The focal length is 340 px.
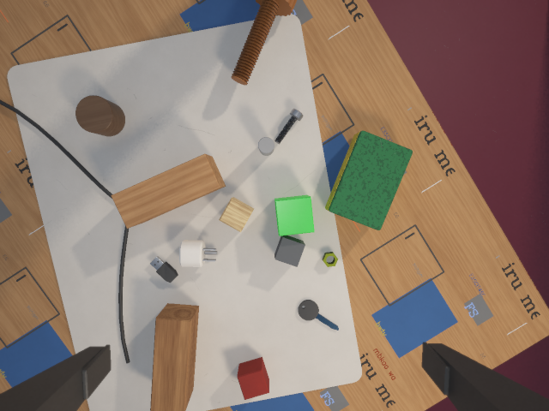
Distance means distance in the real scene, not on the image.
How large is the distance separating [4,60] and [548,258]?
5.665 ft

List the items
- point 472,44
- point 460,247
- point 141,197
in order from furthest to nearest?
point 472,44 > point 460,247 > point 141,197

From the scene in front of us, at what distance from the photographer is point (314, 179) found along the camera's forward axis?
409 millimetres

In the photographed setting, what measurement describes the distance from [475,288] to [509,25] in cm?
130.8

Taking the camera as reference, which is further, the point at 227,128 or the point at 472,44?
the point at 472,44

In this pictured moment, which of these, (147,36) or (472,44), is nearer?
(147,36)

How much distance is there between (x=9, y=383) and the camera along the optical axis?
1.399 ft

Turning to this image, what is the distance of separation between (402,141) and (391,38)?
41.56 inches

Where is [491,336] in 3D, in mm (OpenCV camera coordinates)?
(274, 165, 431)

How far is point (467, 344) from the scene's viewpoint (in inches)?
16.98

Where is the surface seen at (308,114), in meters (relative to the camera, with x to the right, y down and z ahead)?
(0.040, -0.108, 0.403)

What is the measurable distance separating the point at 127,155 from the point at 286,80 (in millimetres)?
207

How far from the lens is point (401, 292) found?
425 mm

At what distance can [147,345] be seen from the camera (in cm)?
42.3

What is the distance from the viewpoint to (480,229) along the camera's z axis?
420 millimetres

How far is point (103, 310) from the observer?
41.9 centimetres

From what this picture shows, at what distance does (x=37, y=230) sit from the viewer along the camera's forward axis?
0.41 meters
